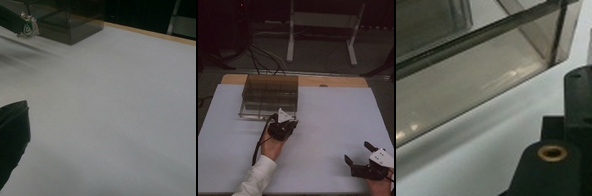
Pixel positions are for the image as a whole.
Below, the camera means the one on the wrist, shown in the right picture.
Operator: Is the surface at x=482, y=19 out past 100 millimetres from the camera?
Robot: yes
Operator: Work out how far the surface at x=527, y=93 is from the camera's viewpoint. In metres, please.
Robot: 0.184 metres
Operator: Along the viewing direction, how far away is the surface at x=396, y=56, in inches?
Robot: 7.7 inches
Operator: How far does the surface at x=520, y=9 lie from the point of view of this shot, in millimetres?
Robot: 109 millimetres
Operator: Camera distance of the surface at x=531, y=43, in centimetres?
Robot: 9.2 centimetres
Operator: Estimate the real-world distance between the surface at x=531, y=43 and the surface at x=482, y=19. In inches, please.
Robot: 5.0 inches
